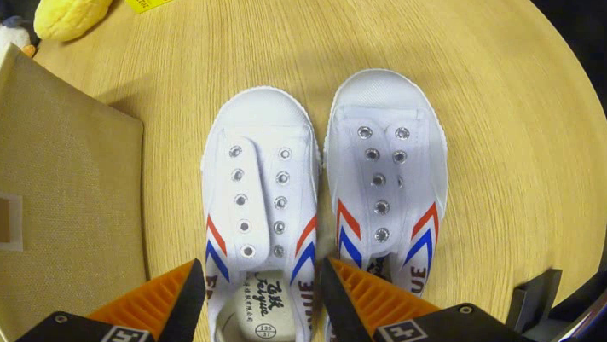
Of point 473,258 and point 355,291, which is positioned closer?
point 355,291

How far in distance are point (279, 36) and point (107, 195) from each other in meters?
0.24

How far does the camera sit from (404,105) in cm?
17.6

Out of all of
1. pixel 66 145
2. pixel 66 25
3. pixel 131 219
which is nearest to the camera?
pixel 66 145

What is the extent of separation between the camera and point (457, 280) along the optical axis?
0.18 m

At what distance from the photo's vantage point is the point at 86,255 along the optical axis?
15.0 centimetres

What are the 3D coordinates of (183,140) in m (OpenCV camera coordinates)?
(-0.110, -0.031, 0.241)

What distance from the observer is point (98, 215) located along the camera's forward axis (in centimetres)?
17.2

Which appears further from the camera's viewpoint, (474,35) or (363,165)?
(474,35)

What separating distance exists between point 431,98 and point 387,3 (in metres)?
0.15

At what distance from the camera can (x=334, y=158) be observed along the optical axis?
177 mm

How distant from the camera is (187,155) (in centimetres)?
23.7

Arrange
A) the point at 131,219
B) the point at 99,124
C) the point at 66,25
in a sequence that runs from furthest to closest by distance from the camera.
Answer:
the point at 66,25, the point at 131,219, the point at 99,124

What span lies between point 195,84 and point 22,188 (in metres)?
0.20

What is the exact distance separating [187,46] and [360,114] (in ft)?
0.75

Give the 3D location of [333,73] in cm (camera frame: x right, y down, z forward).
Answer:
(2.9, -10.1, 24.1)

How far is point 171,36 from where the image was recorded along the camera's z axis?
0.28 metres

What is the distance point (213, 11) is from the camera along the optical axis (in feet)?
0.93

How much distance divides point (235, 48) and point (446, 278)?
317 millimetres

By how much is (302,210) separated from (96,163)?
0.17 metres

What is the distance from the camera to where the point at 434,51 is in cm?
23.2

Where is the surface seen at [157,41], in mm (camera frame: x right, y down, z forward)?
(-178, -185, 280)

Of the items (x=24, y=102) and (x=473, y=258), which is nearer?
(x=24, y=102)
